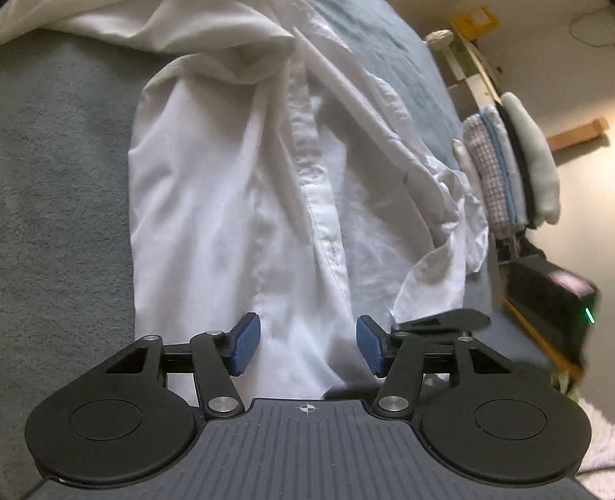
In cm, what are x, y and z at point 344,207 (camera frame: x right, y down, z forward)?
(3.1, -3.9, 24.4)

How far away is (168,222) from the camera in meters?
0.139

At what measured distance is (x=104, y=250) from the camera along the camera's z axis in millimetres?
115

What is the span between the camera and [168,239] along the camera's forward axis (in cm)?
13.7

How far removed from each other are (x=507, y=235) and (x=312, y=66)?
596mm

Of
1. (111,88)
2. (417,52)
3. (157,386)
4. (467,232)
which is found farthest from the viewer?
(417,52)

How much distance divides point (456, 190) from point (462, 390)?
0.410 m

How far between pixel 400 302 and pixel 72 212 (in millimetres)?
277

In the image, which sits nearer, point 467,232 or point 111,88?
point 111,88

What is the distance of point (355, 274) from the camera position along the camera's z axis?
23.5cm

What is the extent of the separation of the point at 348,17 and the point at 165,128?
0.455 m

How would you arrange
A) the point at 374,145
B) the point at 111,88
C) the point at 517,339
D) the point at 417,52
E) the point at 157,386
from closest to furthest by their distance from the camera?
the point at 157,386, the point at 111,88, the point at 517,339, the point at 374,145, the point at 417,52

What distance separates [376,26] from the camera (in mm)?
469

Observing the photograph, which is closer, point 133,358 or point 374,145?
point 133,358

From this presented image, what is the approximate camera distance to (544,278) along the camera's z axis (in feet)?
0.494

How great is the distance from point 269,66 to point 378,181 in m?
0.161

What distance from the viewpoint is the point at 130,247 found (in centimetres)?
12.5

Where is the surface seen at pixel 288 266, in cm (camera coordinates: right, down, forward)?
(-1.3, 0.9, 18.6)

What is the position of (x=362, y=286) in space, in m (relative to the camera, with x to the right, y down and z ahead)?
(0.045, 0.028, 0.239)

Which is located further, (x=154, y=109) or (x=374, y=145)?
(x=374, y=145)

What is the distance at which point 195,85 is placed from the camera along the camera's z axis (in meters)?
0.162

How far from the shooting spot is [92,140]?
0.115 m

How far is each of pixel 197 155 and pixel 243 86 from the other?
80 mm
